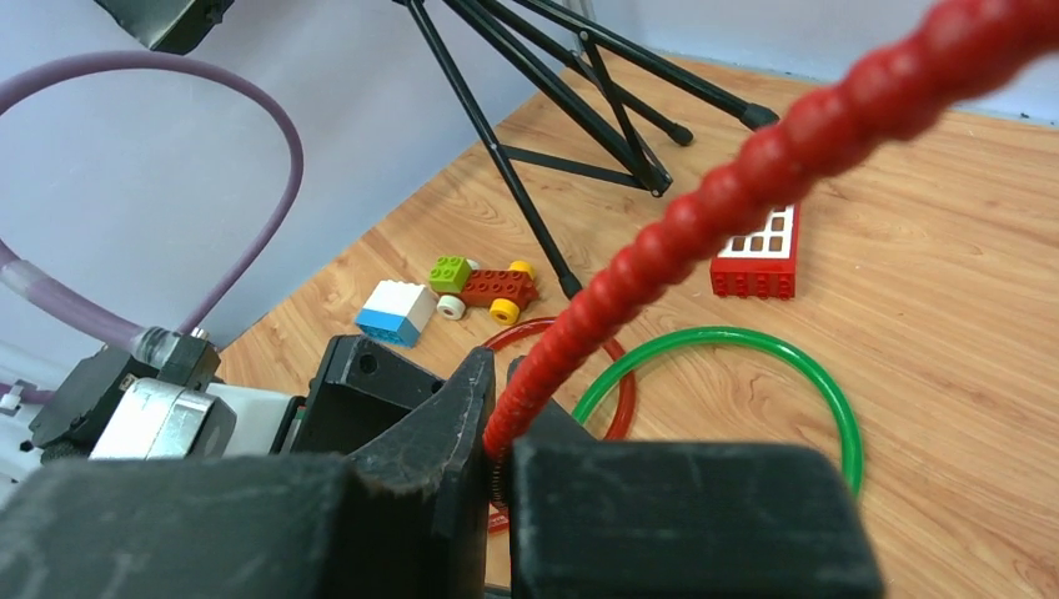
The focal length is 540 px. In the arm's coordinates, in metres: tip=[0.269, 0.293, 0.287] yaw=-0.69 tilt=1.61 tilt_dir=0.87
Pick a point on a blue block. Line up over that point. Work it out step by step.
Blue block: at (387, 327)
Where the gripper would land: (668, 594)
Error right in the picture ≈ -0.230 m
Error up in the picture ≈ 0.251 m
Picture right, in the arm's axes = (cos(yaw), sin(yaw)) = (cos(-0.69), sin(-0.69)) = (0.771, -0.637)
Picture up, in the arm's axes = (-sin(yaw), cos(yaw)) = (0.637, 0.771)
Move = error right × picture right + error up × picture up = -0.230 × (0.771, -0.637) + 0.251 × (0.637, 0.771) = (-0.017, 0.340) m
Goal = tip + move = (0.269, 0.293) + (-0.017, 0.340) = (0.252, 0.633) m
Length of the move = √((-0.017)² + 0.340²) = 0.340 m
Already lined up (within 0.02 m)? 0.340 ≥ 0.02, so no
